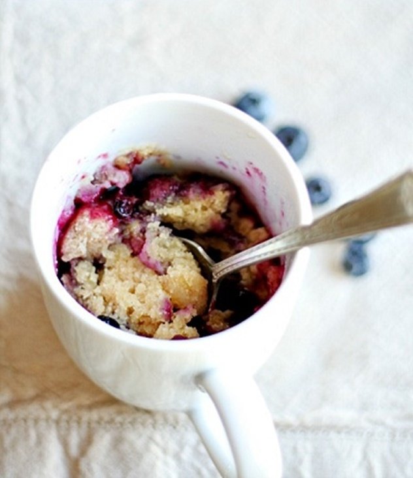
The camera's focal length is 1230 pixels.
> Do you know how wide the mug rim is?
[A] 8.1 cm
[B] 4.6 cm
[C] 2.6 cm
[A] 8.1 cm
> Give an estimate of the overall length of the fresh blueberry at pixel x=255, y=104.
1.5 cm
> Is the fresh blueberry at pixel x=255, y=104 nearer the camera than the mug rim, or is it the reverse?
[A] the fresh blueberry
[B] the mug rim
[B] the mug rim
> How far back from the lens is the mug handle at pixel x=237, y=426?
[A] 58.8 cm
[B] 35.2 cm
[B] 35.2 cm
